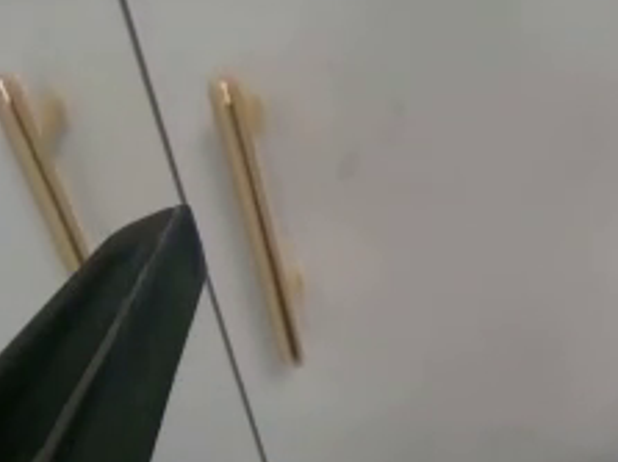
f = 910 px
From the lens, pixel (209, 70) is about 34.7 cm away.
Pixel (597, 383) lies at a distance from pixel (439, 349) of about 8.5 cm.
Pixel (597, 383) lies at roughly 44.5 cm from the camera.
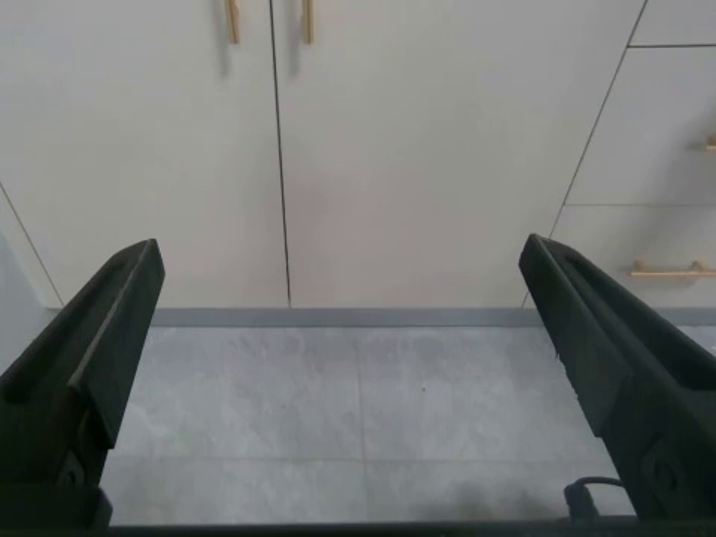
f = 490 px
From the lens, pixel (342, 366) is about 93.6 cm away.
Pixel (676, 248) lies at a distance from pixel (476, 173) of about 41.2 cm.
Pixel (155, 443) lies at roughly 78.9 cm from the camera.
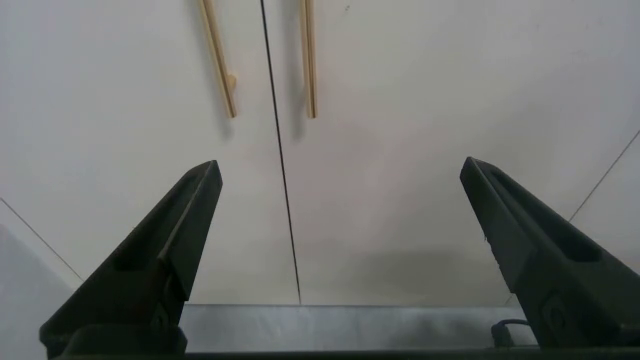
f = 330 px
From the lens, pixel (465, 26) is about 28.0 cm away.
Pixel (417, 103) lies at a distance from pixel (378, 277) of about 35.8 cm.
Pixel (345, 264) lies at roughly 55.4 cm from the camera.
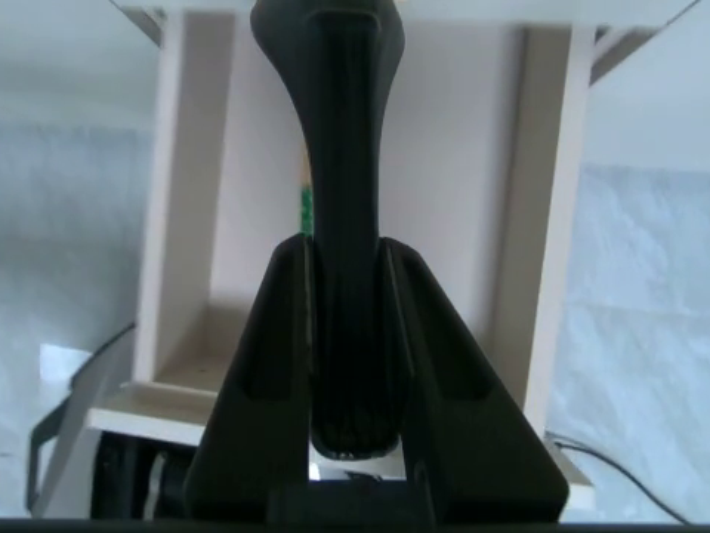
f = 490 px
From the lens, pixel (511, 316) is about 51.4 cm away.
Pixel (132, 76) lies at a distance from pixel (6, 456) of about 99.5 cm.
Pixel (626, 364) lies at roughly 95.4 cm from the camera.
